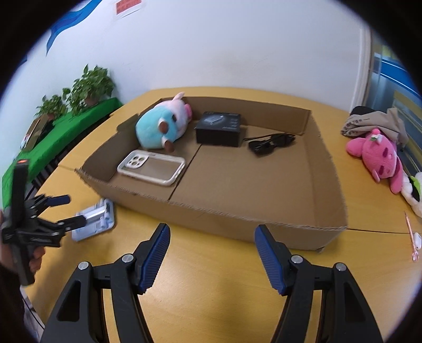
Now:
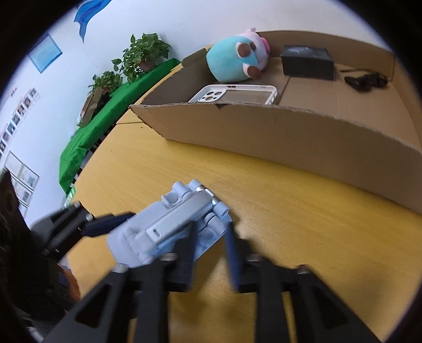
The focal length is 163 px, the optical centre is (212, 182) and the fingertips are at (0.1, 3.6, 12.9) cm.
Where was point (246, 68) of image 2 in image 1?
[163, 142]
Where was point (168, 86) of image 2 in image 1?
[103, 150]
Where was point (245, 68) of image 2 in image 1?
[163, 142]
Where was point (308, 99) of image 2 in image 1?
[208, 169]
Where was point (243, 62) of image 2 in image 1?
[162, 136]
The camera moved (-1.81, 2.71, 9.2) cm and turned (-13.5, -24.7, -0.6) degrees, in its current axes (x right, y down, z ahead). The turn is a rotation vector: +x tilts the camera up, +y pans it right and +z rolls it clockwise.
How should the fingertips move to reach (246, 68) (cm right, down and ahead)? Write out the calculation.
In image 1: (163, 142)
Lens distortion: too large to triangulate
Depth ≈ 21.4 cm
Right of the camera ≈ 5.6 cm
Down from the camera ≈ -18.7 cm
Offset = (right, down, depth) - fingertips = (5.6, -18.7, 21.4) - (0.1, 3.6, 12.9) = (5.5, -22.3, 8.5) cm
If I closed now, would that point be between the fingertips? no
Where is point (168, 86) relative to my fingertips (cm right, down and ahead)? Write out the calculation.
In image 1: (103, 150)
Lens distortion: too large to triangulate
Depth ≈ 25.1 cm
Right of the camera ≈ -7.9 cm
Down from the camera ≈ -17.6 cm
Offset = (right, down, depth) - fingertips = (-7.9, -17.6, 25.1) - (0.1, 3.6, 12.9) = (-8.0, -21.2, 12.2) cm
If I closed now, would that point be between the fingertips? no
